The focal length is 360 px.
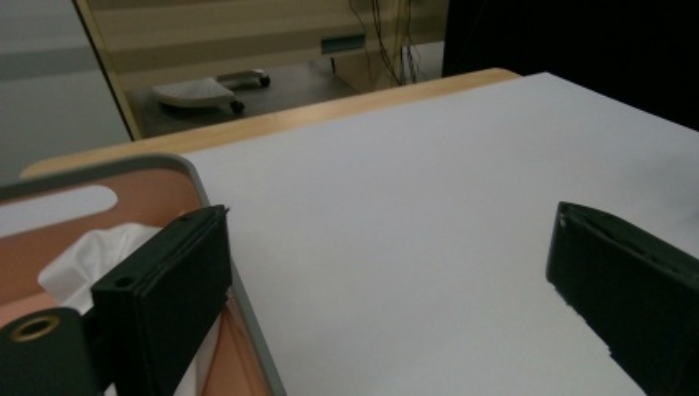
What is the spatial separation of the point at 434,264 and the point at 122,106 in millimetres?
1354

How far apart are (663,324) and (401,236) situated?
258mm

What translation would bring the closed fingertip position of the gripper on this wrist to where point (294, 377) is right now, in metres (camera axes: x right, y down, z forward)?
(-0.044, 0.104, 0.109)

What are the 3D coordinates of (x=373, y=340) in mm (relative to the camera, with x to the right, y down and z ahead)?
(16, 97, 243)

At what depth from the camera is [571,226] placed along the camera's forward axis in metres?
0.083

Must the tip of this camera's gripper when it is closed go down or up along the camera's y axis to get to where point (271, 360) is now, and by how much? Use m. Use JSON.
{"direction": "down", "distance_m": 0.056}

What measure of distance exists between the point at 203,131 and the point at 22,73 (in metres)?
1.002

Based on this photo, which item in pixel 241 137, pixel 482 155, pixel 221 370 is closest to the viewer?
pixel 221 370

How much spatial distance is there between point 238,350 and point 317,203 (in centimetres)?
16.0

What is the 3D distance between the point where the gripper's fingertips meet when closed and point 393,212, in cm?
23.6

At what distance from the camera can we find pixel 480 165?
41.3 cm

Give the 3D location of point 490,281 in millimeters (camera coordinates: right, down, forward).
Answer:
(112, 66, 285)

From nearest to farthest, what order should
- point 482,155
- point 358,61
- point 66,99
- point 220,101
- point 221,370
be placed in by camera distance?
point 221,370 → point 482,155 → point 66,99 → point 220,101 → point 358,61

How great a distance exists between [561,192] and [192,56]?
1.326m

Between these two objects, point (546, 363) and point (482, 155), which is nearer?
point (546, 363)

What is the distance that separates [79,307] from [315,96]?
1928mm

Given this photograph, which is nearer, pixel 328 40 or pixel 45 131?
pixel 45 131

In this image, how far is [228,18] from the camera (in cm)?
129.6

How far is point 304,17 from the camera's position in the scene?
142.7cm

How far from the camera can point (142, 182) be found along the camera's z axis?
0.843 ft

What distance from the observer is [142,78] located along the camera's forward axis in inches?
49.51

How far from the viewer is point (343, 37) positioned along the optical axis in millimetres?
1553

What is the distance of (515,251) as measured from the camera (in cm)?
31.1

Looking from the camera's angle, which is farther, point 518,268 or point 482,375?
point 518,268

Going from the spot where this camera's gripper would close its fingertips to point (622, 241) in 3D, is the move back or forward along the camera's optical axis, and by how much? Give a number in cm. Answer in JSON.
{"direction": "back", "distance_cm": 4.2}

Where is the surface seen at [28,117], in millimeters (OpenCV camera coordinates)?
(-1022, -256, 1130)

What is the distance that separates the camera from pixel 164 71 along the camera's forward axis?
128.1 centimetres
